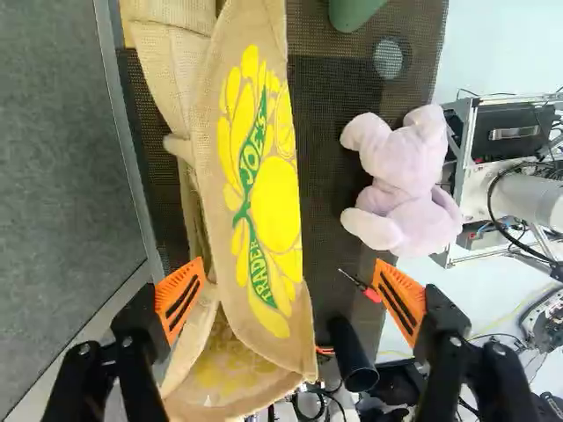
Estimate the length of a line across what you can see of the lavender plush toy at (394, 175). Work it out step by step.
Actual size ≈ 23.3 cm
Edges: (389, 128), (405, 256)
Size in pixels = √((405 − 389)² + (256 − 128)²) = 129 px
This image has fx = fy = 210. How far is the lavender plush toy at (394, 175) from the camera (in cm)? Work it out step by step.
Depth = focal length × actual size / size in pixels = 210 × 23.3 / 129 = 37.9 cm
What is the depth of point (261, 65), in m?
0.237
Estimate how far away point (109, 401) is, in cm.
32.5
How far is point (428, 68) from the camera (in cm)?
41.6
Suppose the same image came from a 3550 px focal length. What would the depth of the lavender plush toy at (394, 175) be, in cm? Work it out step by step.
Depth = focal length × actual size / size in pixels = 3550 × 23.3 / 129 = 641.2 cm
